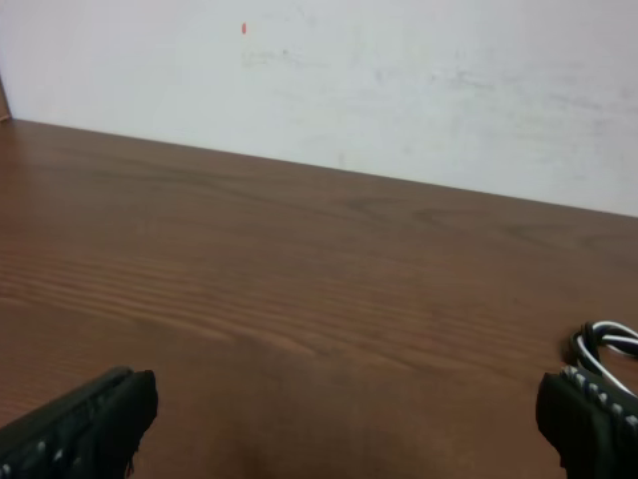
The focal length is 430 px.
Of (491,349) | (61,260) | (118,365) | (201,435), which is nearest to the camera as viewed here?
(201,435)

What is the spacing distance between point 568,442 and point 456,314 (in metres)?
0.289

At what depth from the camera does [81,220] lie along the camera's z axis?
441 mm

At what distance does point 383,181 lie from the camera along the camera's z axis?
0.588 m

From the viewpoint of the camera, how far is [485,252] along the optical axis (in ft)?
1.511

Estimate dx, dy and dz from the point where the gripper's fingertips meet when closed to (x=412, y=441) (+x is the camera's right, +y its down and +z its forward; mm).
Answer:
(53, 92, 170)

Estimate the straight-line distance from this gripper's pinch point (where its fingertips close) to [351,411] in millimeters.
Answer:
201

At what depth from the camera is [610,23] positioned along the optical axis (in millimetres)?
475

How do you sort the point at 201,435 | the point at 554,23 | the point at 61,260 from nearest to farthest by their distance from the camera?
the point at 201,435 < the point at 61,260 < the point at 554,23

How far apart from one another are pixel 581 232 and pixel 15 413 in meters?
0.583

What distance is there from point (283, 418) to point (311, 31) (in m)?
0.437

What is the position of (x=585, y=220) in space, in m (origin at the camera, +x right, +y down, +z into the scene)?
(0.357, -0.026, 0.551)

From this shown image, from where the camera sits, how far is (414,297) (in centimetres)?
38.3

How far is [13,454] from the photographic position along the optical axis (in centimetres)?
6.4

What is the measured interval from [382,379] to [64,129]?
577 mm

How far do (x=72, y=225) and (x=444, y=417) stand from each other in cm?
37.6

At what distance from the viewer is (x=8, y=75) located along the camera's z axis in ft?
2.000

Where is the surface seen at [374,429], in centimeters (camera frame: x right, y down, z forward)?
(3.5, 12.0, 27.0)

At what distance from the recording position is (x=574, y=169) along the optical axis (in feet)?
1.851

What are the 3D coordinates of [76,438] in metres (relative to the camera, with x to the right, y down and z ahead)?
(-0.042, 0.035, 0.078)

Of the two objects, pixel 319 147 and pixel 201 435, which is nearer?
pixel 201 435

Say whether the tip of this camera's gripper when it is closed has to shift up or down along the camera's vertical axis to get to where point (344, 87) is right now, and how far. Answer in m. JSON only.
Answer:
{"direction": "up", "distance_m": 0.226}

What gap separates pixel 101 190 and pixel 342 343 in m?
0.334

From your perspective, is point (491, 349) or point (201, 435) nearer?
point (201, 435)

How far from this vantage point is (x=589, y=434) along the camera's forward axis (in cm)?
7.9

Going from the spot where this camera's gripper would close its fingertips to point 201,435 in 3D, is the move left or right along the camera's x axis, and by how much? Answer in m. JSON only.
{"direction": "left", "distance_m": 0.075}

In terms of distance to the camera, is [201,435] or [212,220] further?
[212,220]
